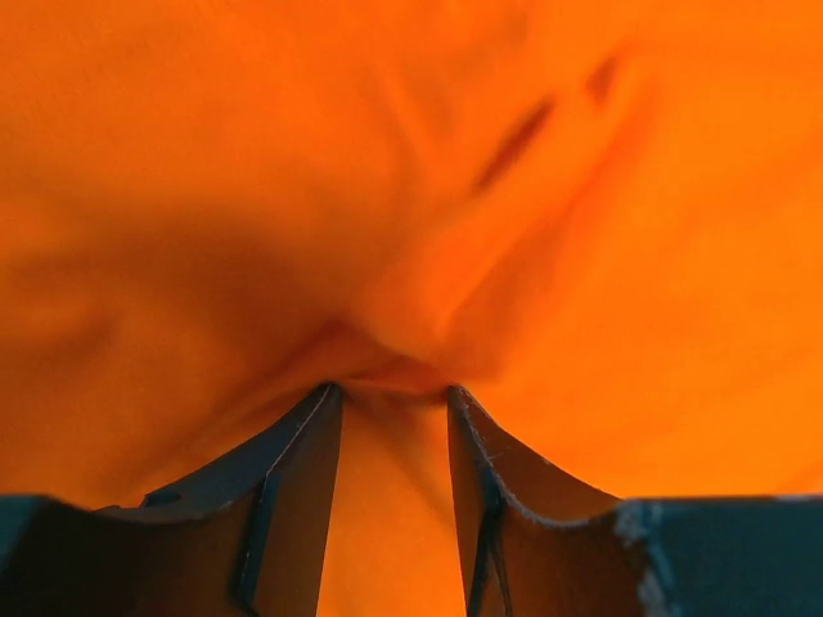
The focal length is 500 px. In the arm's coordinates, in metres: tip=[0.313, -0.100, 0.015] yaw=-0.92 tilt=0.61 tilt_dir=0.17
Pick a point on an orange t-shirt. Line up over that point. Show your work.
Orange t-shirt: at (547, 205)
Going straight down, the gripper lands at: (392, 395)
Error right in the image ~ 0.039 m
Error up in the image ~ 0.056 m
Image right, in the arm's axes = (cos(yaw), sin(yaw)) = (cos(-0.92), sin(-0.92)) = (0.606, -0.796)
Image up, in the arm's axes = (-sin(yaw), cos(yaw)) = (0.796, 0.606)
Move = error right * image right + error up * image up = 0.039 * (0.606, -0.796) + 0.056 * (0.796, 0.606) = (0.068, 0.003) m
Goal = tip + move = (0.313, -0.100) + (0.068, 0.003) = (0.381, -0.097) m
Distance to move = sqrt(0.068**2 + 0.003**2) = 0.068 m
Lined up to begin with (within 0.02 m)? 0.068 >= 0.02, so no
